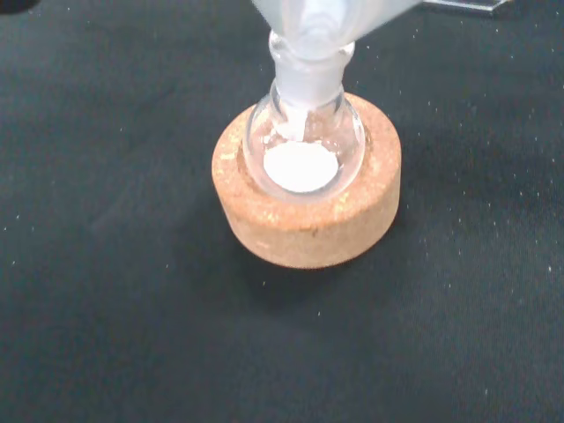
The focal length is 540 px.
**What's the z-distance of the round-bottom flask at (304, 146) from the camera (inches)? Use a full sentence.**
From the lens, the round-bottom flask at (304, 146) is about 8.3 in away.

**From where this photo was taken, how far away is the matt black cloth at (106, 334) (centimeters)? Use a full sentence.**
The z-distance from the camera to the matt black cloth at (106, 334) is 21.8 cm.

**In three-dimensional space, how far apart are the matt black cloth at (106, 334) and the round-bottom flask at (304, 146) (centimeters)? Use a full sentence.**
The straight-line distance between the matt black cloth at (106, 334) and the round-bottom flask at (304, 146) is 11.0 cm.

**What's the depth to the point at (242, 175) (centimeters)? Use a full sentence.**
In camera coordinates, the point at (242, 175) has a depth of 21.9 cm.

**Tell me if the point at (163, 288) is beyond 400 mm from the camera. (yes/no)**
no

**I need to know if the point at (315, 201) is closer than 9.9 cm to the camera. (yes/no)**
no

